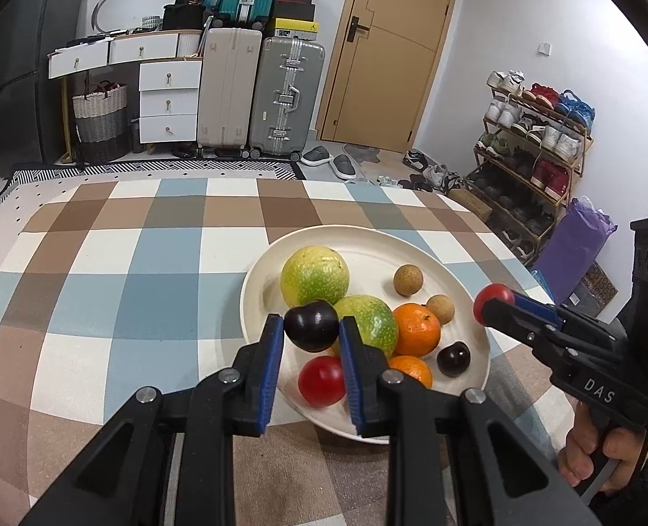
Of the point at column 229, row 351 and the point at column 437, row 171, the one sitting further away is the point at column 437, row 171.
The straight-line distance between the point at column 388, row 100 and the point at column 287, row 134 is 1554 millimetres.
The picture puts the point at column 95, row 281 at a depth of 207 millimetres.
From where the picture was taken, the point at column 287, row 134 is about 1665 millimetres away.
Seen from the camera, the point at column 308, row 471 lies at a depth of 149 millimetres.
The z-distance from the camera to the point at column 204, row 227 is 309 millimetres.
